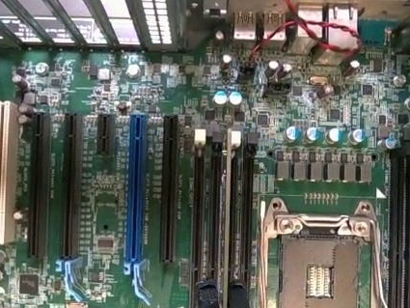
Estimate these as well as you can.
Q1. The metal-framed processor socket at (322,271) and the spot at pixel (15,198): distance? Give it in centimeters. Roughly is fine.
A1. 20

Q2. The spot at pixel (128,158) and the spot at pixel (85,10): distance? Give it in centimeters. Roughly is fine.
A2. 8

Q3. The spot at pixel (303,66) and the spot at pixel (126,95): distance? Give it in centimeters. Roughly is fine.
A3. 11

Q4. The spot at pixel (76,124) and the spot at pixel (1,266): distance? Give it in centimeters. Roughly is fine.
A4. 10

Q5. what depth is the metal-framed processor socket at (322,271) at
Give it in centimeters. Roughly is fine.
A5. 23

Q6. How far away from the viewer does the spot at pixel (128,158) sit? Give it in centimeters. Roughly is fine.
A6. 23

